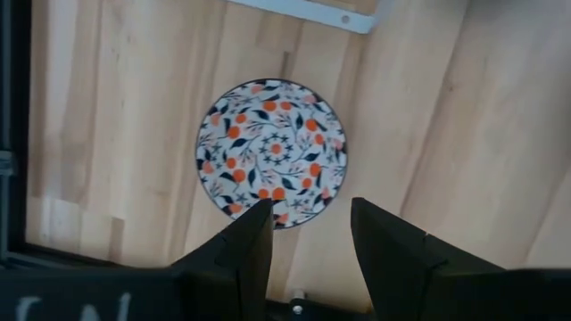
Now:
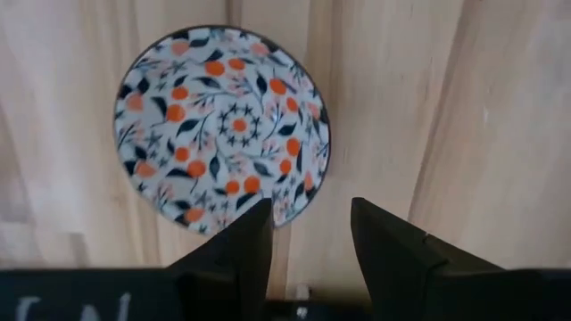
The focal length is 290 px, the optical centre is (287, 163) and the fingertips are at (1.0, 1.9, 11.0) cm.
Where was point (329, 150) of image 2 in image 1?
[345, 172]
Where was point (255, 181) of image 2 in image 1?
[281, 191]
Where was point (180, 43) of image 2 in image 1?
[257, 86]
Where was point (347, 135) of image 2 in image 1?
[354, 168]
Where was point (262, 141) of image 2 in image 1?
[291, 163]
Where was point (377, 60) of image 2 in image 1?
[381, 117]
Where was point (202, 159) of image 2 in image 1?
[243, 169]
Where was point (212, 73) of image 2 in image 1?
[266, 109]
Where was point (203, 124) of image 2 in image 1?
[250, 143]
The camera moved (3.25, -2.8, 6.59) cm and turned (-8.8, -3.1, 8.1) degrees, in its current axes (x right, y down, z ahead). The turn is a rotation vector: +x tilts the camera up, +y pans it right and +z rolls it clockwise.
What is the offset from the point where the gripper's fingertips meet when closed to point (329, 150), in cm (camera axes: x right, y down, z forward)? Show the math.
In image 1: (345, 172)
Lens distortion: small
Corrected for the turn = (345, 172) rotated by (8.8, 3.1, -8.1) degrees = (360, 118)
Shift in y = 118 - 150 = -32 px
Pixels from centre = 118 - 163 = -45 px
Depth = (focal length · move down - pixels from centre · move ahead) / shift = (290 · (-2.8) - (-45) · 6.59) / (-32) = (-812 - (-296.55)) / (-32) = -515.45 / (-32) = 16.1 cm
Right of the camera = (x - centre x) · depth / focal length = (329 - 287) · 16.1 / 290 = 2.3 cm
Down from the camera = (y - centre y) · depth / focal length = (150 - 163) · 16.1 / 290 = -0.7 cm
Offset = (right, down, depth) - fingertips = (2.3, -0.7, 16.1) - (1.0, 1.9, 11.0) = (1.3, -2.6, 5.1) cm
Between the fingers? no
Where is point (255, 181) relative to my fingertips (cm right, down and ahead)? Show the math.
In image 1: (281, 191)
Lens distortion: small
Corrected for the turn = (281, 191) rotated by (8.8, 3.1, -8.1) degrees = (298, 146)
Shift in x = 298 - 255 = 43 px
Pixels from centre = 298 - 287 = 11 px
Depth = (focal length · move right - pixels from centre · move ahead) / shift = (290 · 3.25 - 11 · 6.59) / 43 = (942.5 - 72.49) / 43 = 870.01 / 43 = 20.2 cm
Right of the camera = (x - centre x) · depth / focal length = (255 - 287) · 20.2 / 290 = -2.2 cm
Down from the camera = (y - centre y) · depth / focal length = (181 - 163) · 20.2 / 290 = 1.3 cm
Offset = (right, down, depth) - fingertips = (-2.2, 1.3, 20.2) - (1.0, 1.9, 11.0) = (-3.2, -0.6, 9.2) cm
Between the fingers? no
